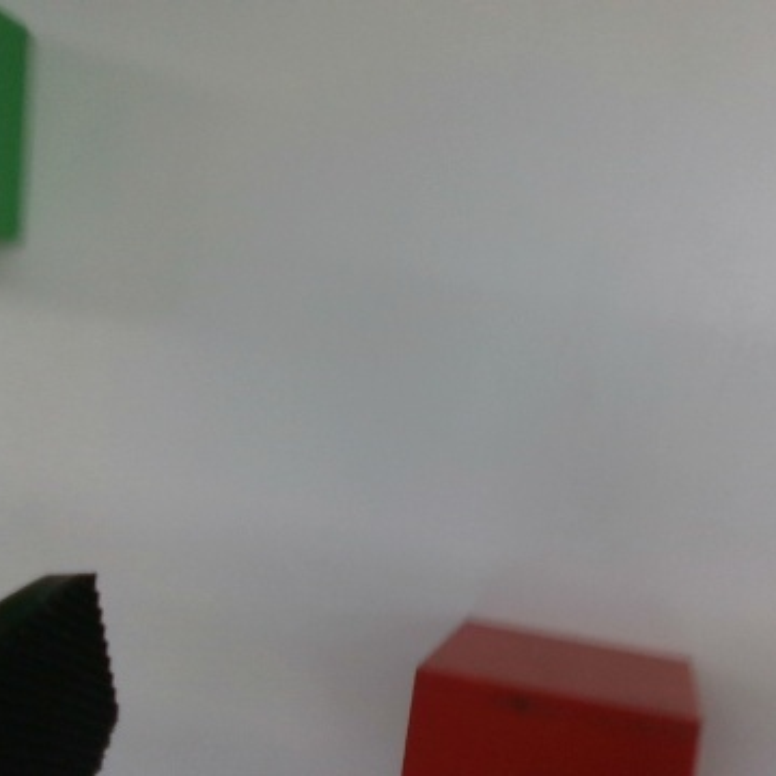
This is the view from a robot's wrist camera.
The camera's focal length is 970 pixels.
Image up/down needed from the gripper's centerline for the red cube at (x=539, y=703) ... down
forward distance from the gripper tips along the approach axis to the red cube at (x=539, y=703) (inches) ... 1.5
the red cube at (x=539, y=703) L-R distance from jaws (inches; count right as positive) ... +0.2
